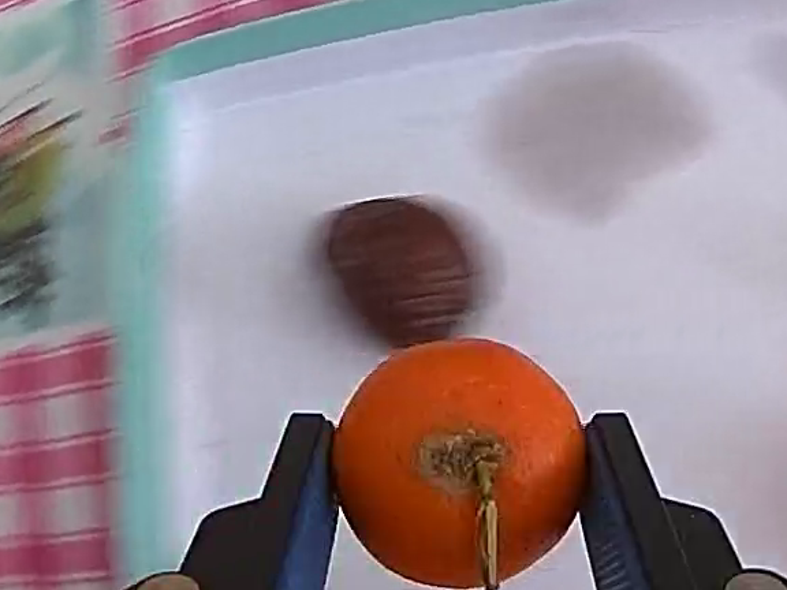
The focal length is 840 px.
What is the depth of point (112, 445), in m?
0.207
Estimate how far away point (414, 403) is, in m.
0.106
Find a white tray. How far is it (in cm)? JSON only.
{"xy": [700, 156], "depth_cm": 20.8}
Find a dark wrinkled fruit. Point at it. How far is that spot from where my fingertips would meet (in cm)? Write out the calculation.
Where the fingertips would meet: pixel (456, 454), depth ≈ 12.9 cm
Dark wrinkled fruit: pixel (396, 254), depth ≈ 18.2 cm
Ahead = object depth − fingertip depth = 18.2 − 12.9 = 5.3 cm
Right of the fingertips ≈ -1.3 cm
Down from the fingertips ≈ -3.0 cm
Distance = √(ahead² + right² + down²) = √(5.3² + (-1.3)² + (-3.0)²) = 6.2 cm
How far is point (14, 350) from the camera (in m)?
0.223
